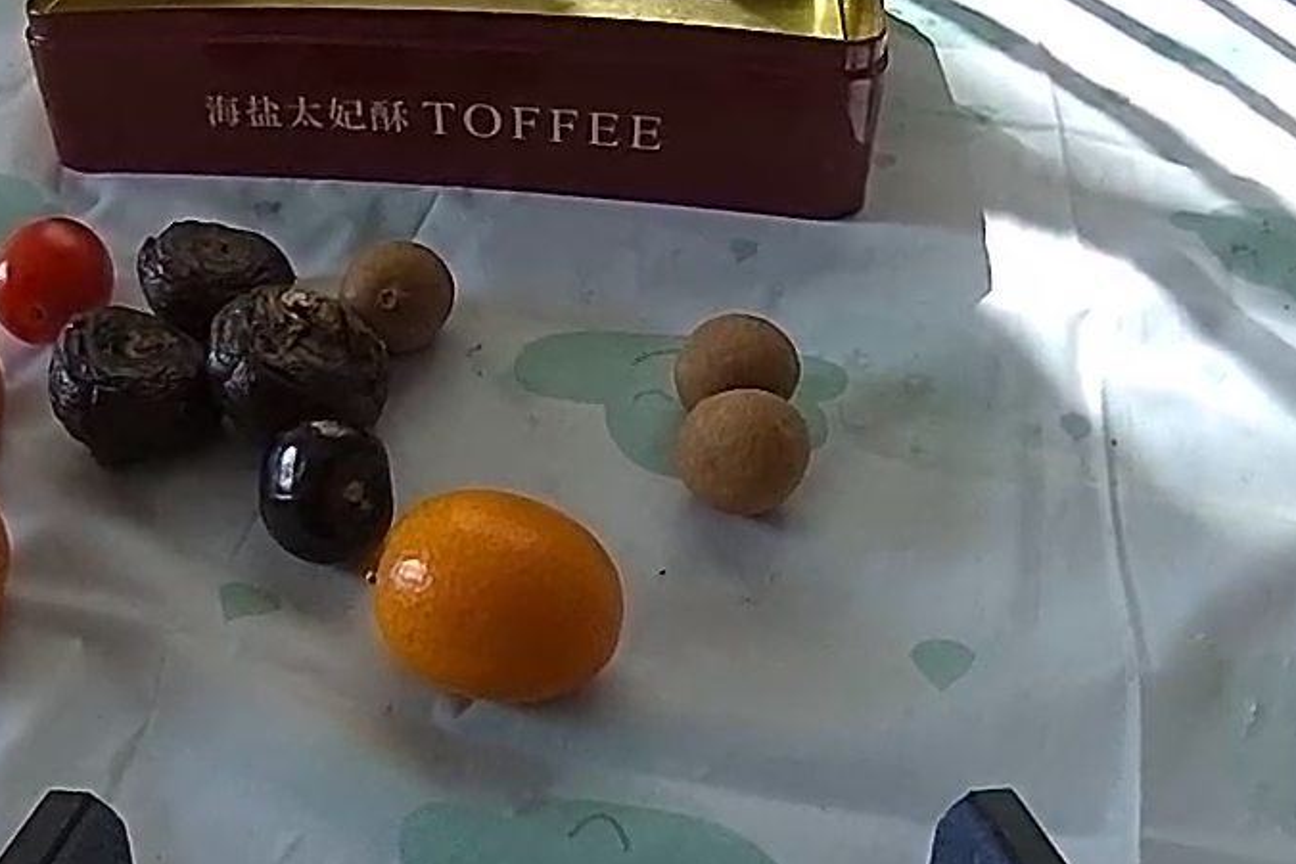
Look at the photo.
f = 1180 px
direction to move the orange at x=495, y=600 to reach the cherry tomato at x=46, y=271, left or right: left
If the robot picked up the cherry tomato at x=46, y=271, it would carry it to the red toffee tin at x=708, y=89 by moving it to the right in the frame.
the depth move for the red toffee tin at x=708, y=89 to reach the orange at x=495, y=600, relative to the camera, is closer
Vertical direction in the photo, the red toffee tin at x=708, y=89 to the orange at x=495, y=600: down.
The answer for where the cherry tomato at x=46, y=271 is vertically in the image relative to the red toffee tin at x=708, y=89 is down.
